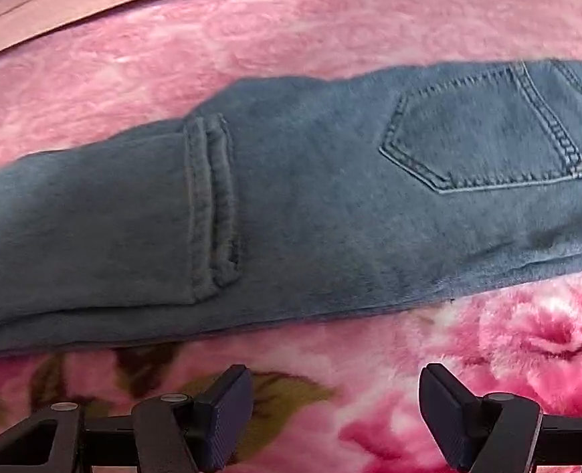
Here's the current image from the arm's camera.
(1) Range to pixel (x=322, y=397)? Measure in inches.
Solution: 8.5 inches.
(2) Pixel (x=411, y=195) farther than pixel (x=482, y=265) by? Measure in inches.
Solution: 2.0 inches.
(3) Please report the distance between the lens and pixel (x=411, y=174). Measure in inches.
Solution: 12.1 inches.
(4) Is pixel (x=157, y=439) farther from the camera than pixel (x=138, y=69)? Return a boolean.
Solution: False
